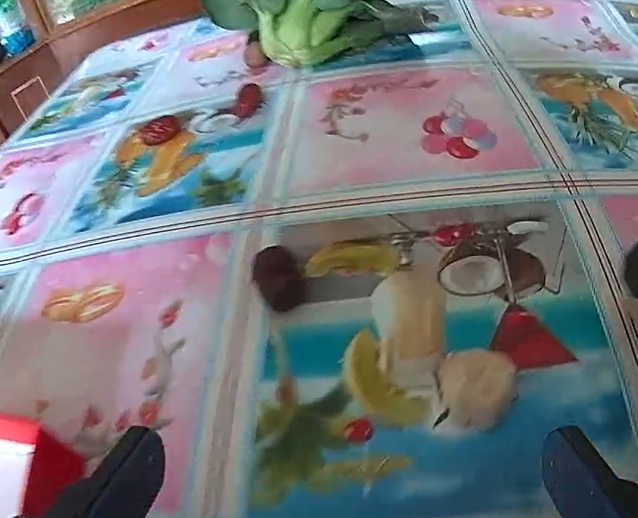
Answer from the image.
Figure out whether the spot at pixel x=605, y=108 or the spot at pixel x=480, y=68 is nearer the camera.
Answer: the spot at pixel x=605, y=108
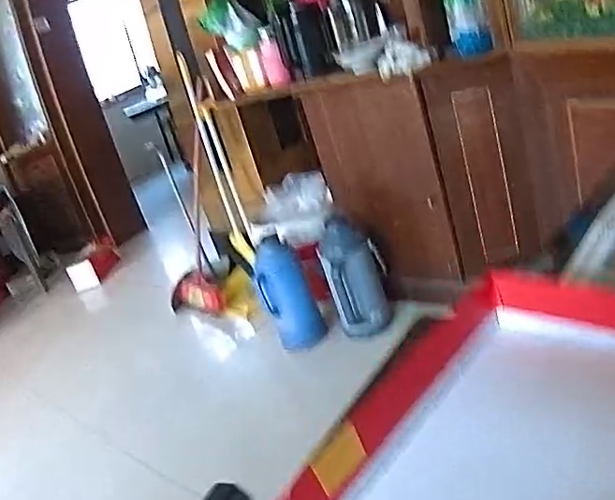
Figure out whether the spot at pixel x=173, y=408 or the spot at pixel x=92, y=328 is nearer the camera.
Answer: the spot at pixel x=173, y=408
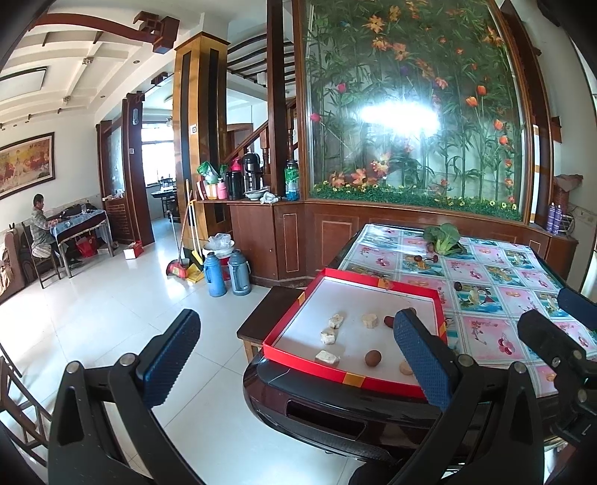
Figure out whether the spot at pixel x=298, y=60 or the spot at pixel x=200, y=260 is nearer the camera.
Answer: the spot at pixel x=298, y=60
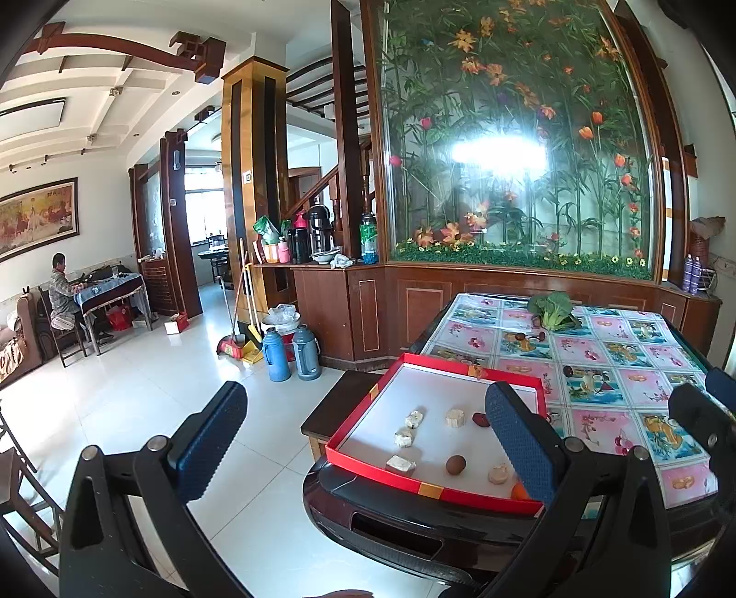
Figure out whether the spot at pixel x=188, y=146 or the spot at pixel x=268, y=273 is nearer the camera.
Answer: the spot at pixel x=268, y=273
